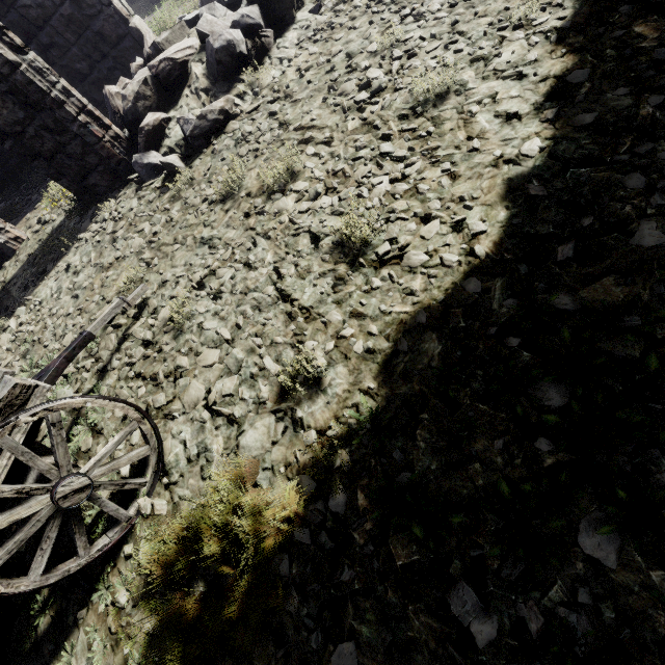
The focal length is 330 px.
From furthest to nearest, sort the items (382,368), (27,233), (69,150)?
1. (27,233)
2. (69,150)
3. (382,368)

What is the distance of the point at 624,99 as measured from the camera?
231cm

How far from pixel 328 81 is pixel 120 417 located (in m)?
4.45

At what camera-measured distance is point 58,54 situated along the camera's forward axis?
251 inches

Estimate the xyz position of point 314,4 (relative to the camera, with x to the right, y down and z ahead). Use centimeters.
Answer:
(-29, -522, 530)

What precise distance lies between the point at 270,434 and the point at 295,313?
98cm

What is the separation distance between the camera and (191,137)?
4.57 meters

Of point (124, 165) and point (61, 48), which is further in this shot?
point (61, 48)

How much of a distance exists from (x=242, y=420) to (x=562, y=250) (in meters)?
2.47

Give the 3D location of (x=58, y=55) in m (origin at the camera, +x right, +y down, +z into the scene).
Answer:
(-5.26, -5.32, 6.39)

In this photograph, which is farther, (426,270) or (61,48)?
(61,48)

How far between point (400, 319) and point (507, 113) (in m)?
1.91

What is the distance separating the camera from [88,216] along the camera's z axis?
17.4ft

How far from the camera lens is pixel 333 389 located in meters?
2.35

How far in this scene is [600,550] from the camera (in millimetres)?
1462

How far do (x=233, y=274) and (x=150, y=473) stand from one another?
1881mm

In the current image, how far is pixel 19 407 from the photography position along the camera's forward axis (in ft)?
7.37

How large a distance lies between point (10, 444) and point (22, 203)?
7.56m

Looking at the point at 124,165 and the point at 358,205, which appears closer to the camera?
the point at 358,205

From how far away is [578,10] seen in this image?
112 inches

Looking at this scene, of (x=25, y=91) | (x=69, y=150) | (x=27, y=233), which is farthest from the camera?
(x=27, y=233)

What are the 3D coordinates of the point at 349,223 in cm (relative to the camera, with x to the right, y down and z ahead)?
(15, -93, 285)

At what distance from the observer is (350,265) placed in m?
2.73
